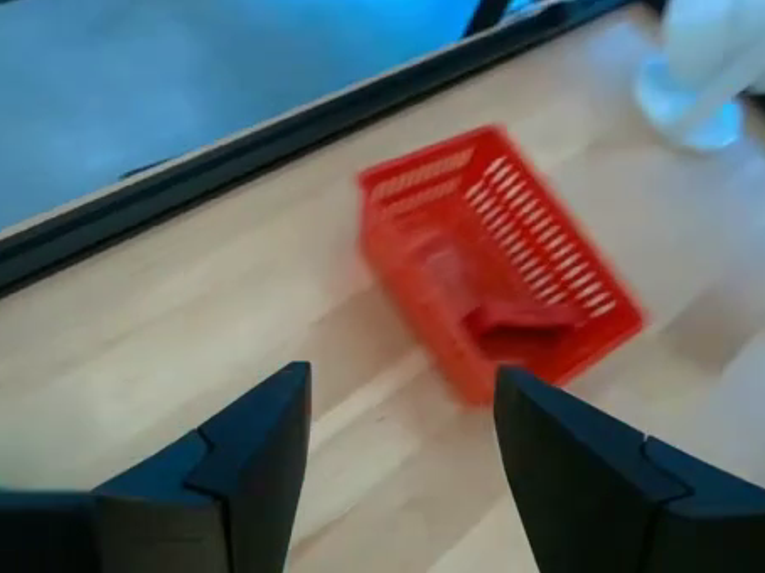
<question>Tell me whether the jaws would still fall short of the red basket at (501, 287) once pushed 10 cm along their axis. Answer in JSON.</question>
<answer>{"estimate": true}</answer>
<question>Before grasping the red basket at (501, 287), does the gripper need to go left? Answer in JSON.</question>
<answer>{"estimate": false}</answer>
